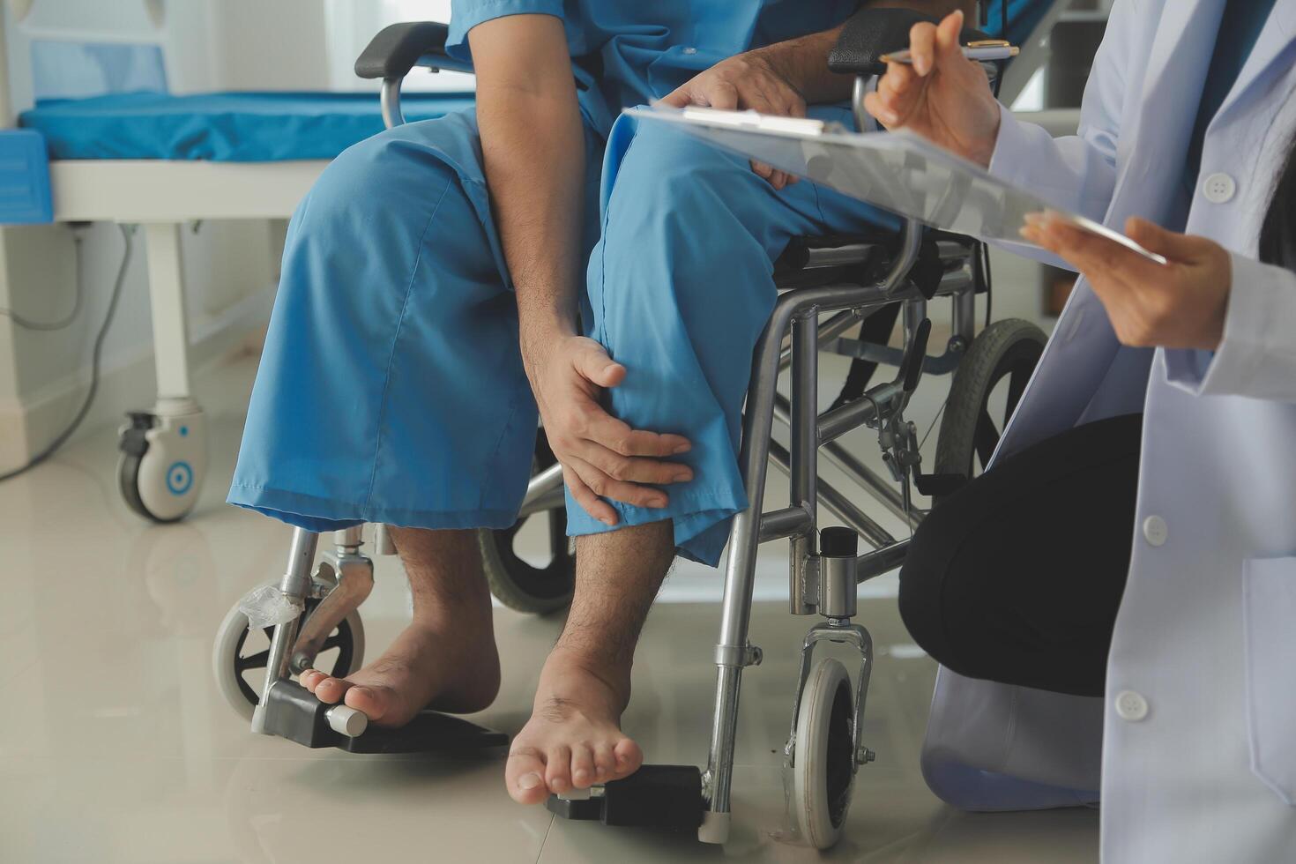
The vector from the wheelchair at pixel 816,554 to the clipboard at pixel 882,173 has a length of 1.8 ft.
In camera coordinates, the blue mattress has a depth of 8.9 ft.
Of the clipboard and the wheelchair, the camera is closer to the clipboard.
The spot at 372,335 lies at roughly 5.9 ft from the camera.
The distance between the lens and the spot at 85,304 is 11.7 ft.
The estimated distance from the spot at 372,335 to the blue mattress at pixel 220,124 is 3.4 ft.
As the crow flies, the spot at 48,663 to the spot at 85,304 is 4.9 ft.
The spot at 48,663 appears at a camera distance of 7.2 ft.
